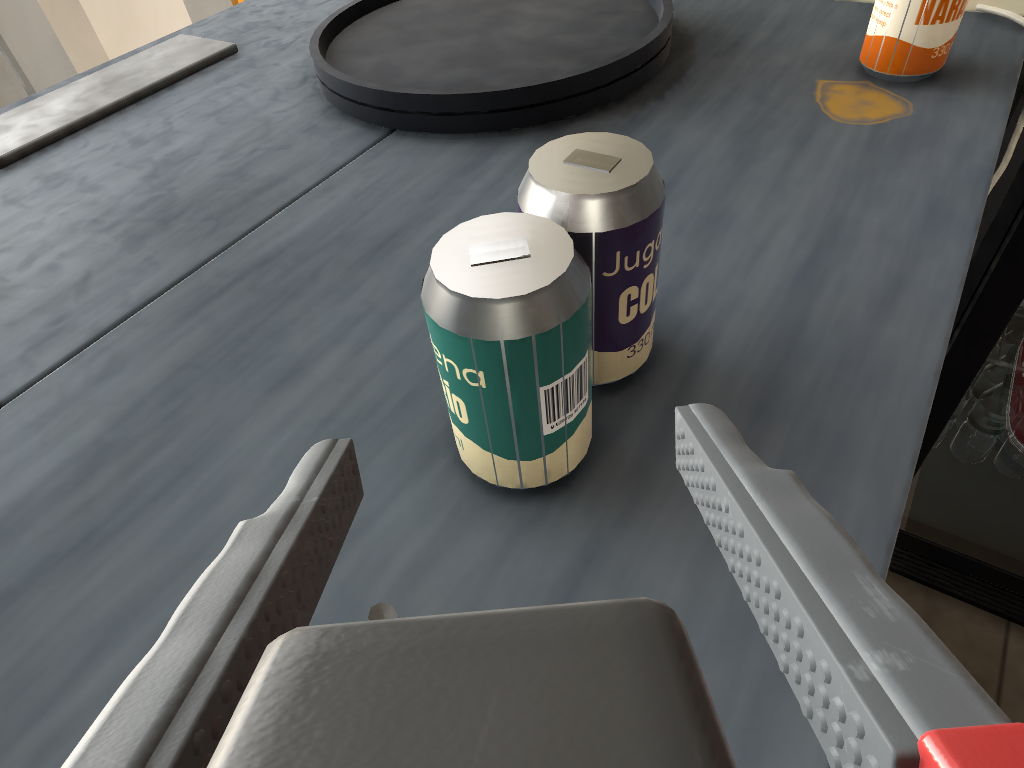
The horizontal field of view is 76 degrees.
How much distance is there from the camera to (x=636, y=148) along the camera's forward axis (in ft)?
0.944

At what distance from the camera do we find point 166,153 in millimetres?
589

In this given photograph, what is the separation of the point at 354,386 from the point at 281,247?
16.2 centimetres

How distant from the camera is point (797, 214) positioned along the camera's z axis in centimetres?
43.9

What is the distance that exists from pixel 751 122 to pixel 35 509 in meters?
0.551

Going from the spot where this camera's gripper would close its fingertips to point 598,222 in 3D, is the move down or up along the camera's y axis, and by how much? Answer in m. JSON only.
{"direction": "up", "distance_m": 0.084}

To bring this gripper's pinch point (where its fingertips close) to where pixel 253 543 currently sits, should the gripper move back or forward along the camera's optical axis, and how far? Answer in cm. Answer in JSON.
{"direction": "back", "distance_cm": 4.6}

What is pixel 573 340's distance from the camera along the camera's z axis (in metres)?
0.246

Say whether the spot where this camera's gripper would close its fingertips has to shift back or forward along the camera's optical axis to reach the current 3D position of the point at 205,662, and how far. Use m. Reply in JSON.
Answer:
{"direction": "back", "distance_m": 0.074}

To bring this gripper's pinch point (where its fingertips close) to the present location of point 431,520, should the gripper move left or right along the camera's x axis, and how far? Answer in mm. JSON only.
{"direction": "left", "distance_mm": 38}

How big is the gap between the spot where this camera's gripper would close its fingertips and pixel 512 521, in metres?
0.137

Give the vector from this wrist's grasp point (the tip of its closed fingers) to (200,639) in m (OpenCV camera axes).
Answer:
(-0.047, 0.021, -0.070)

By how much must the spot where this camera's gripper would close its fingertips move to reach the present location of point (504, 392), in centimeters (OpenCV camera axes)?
(-0.4, -1.4, 8.4)

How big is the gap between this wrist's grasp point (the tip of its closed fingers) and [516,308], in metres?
0.075

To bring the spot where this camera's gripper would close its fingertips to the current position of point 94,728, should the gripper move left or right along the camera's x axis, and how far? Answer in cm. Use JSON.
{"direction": "left", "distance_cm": 5.4}

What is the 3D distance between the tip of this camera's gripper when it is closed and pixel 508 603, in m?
0.126

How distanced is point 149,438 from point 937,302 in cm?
44.2

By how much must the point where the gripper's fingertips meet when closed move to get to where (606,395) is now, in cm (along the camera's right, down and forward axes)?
(4.9, -1.1, 17.6)

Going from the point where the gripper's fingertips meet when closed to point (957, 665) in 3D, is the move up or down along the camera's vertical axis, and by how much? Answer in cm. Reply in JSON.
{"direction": "down", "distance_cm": 1.7}

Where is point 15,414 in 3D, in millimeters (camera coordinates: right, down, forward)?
(-284, 17, 374)
